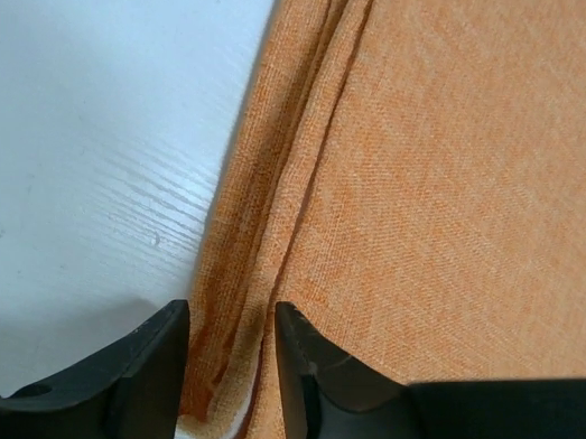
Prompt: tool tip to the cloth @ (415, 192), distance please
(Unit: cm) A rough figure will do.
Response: 12

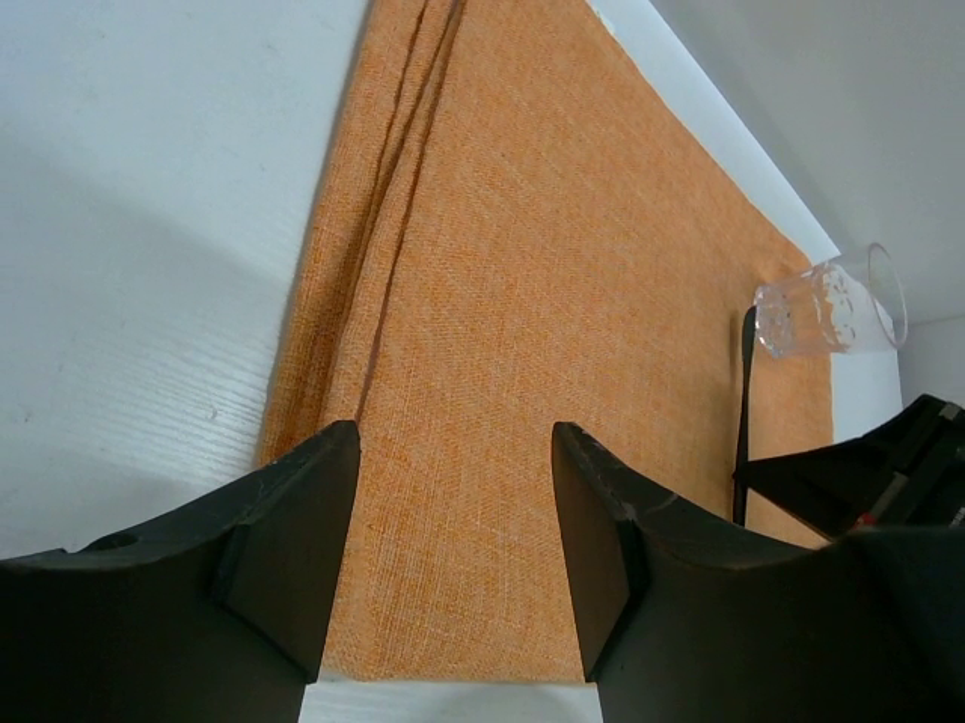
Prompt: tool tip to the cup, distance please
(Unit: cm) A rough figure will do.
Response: 40

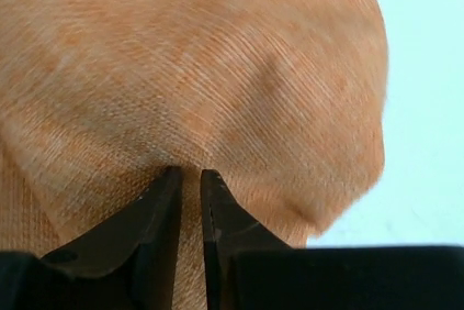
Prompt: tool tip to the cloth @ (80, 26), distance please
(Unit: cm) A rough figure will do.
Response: 6

